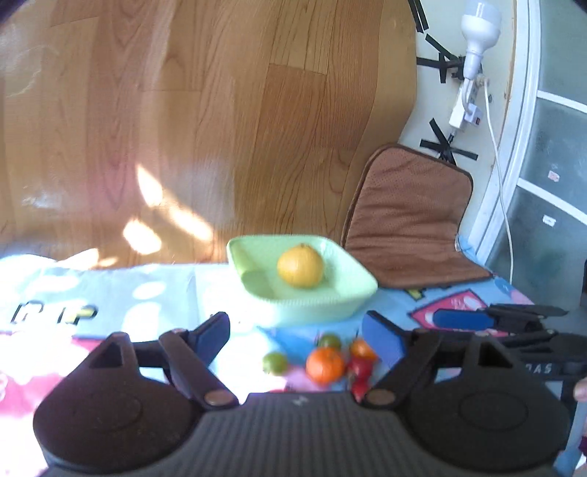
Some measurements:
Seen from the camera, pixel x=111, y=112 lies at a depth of 29 cm.
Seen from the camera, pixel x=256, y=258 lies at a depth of 43 cm.
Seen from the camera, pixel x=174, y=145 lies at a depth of 35 cm.
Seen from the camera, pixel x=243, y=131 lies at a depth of 37 cm.
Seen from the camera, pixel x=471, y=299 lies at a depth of 45 cm.
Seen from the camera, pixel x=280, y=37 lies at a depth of 31 cm.
